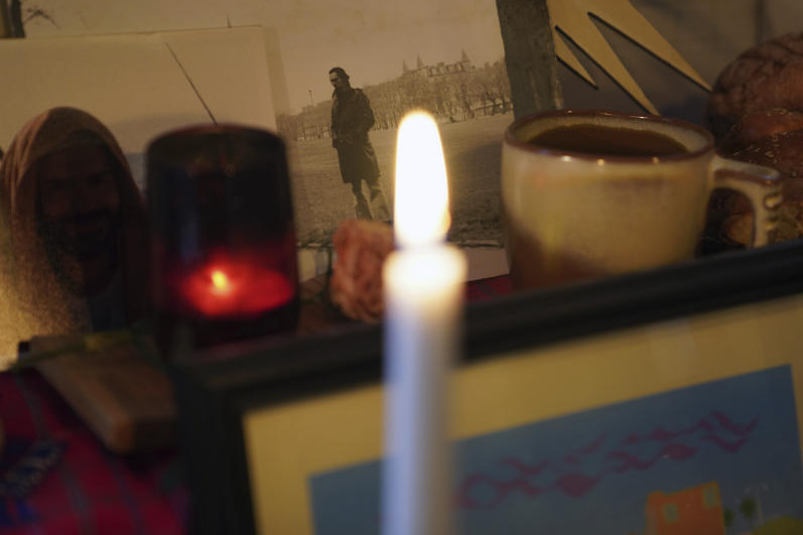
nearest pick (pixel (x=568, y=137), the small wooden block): small wooden block
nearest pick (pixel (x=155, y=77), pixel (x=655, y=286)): pixel (x=655, y=286)
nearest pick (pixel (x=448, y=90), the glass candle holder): glass candle holder
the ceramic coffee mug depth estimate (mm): 489
